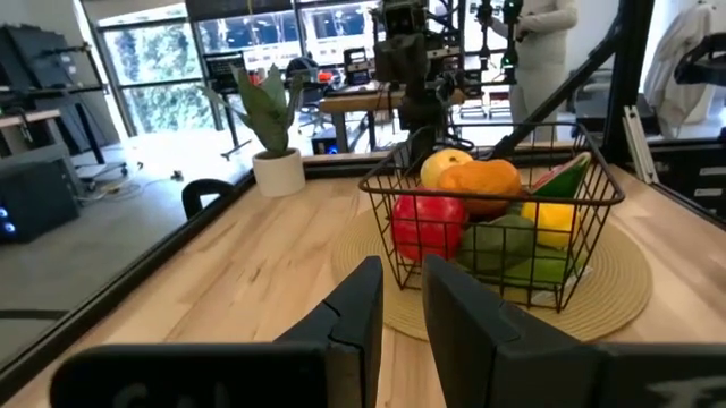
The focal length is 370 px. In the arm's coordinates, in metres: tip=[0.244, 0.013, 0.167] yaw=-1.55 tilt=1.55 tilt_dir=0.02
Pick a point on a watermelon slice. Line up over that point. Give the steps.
Watermelon slice: pixel (558, 185)
Going straight down, the gripper lands: below the image
Offset right in the image: about 0.196 m
Offset up in the image: about 0.290 m
Image right, in the arm's axes = (cos(yaw), sin(yaw)) = (cos(-1.55), sin(-1.55)) = (0.021, -1.000)
Image up, in the arm's axes = (-sin(yaw), cos(yaw)) = (1.000, 0.021)
Move = offset right * image right + offset up * image up = 0.196 * (0.021, -1.000) + 0.290 * (1.000, 0.021) = (0.294, -0.190) m
Goal = tip + move = (0.244, 0.013) + (0.294, -0.190) = (0.538, -0.177) m
Distance to move = sqrt(0.294^2 + (-0.190)^2) = 0.350 m
Lined up before moving (within 0.02 m)? 0.350 >= 0.02, so no
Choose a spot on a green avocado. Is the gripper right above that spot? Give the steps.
Green avocado: pixel (484, 255)
Going straight down, the gripper lands: below the image
Offset right in the image: about 0.093 m
Offset up in the image: about 0.214 m
Image right, in the arm's axes = (cos(yaw), sin(yaw)) = (cos(-1.55), sin(-1.55)) = (0.021, -1.000)
Image up, in the arm's axes = (-sin(yaw), cos(yaw)) = (1.000, 0.021)
Move = offset right * image right + offset up * image up = 0.093 * (0.021, -1.000) + 0.214 * (1.000, 0.021) = (0.216, -0.089) m
Goal = tip + move = (0.244, 0.013) + (0.216, -0.089) = (0.460, -0.076) m
Distance to move = sqrt(0.216^2 + (-0.089)^2) = 0.234 m
Lined up (within 0.02 m)? 0.234 >= 0.02, so no
